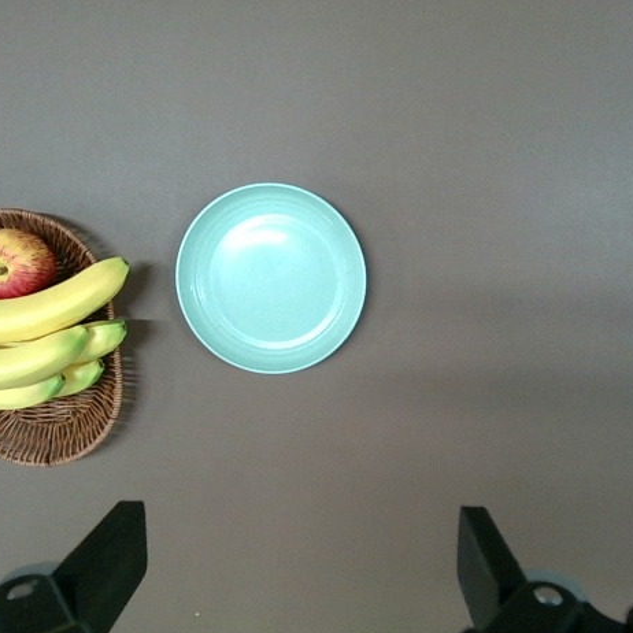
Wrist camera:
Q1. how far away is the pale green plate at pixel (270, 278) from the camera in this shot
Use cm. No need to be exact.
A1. Around 57 cm

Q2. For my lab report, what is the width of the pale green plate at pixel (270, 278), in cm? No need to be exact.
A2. Around 20 cm

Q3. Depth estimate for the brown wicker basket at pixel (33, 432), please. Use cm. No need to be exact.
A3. Around 60 cm

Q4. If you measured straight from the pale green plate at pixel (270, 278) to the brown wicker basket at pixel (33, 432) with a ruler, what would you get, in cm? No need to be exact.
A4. Around 32 cm

